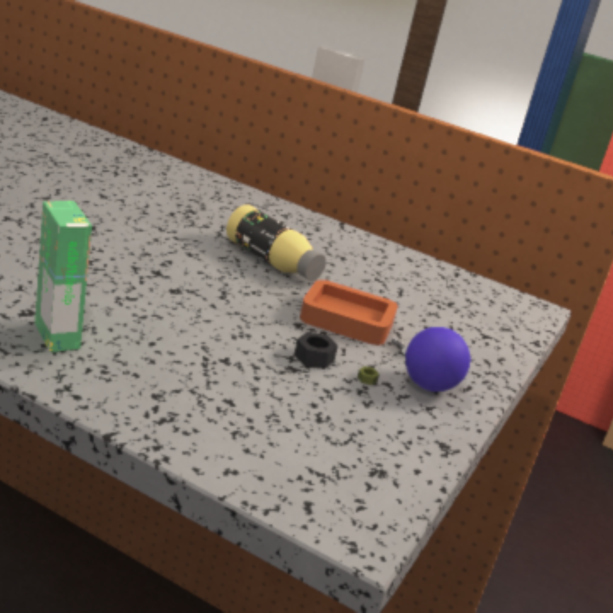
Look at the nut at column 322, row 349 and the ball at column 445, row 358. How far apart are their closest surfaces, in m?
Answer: Roughly 0.06 metres
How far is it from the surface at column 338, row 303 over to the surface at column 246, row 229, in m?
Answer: Roughly 0.14 metres
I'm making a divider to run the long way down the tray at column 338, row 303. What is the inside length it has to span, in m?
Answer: Roughly 0.07 metres
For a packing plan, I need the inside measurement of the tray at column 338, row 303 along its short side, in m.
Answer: Roughly 0.05 metres
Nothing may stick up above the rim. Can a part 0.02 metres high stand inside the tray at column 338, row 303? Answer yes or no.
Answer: No
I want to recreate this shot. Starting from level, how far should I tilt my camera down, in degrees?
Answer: Roughly 27°
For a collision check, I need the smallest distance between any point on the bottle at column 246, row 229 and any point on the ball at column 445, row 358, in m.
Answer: Roughly 0.16 metres
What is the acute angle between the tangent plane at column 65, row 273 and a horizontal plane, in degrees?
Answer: Roughly 90°
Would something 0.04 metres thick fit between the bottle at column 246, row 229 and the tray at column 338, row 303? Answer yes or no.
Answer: No
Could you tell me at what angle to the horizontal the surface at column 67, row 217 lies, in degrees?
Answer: Roughly 1°
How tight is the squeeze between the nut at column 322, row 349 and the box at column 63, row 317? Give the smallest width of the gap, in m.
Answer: Roughly 0.18 metres
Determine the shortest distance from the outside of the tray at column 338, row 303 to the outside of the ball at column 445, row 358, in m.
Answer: Roughly 0.04 metres
